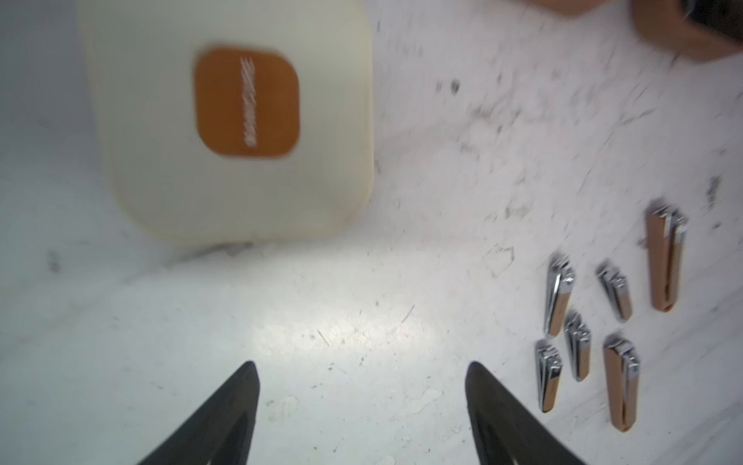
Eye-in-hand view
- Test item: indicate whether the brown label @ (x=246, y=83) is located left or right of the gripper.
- My answer: left.
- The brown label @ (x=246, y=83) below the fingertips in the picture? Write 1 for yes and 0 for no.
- 0.
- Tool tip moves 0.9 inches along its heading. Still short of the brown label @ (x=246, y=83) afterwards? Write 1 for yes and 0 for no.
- 1
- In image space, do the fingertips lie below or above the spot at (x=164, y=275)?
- In the image, the fingertips are below the spot at (x=164, y=275).
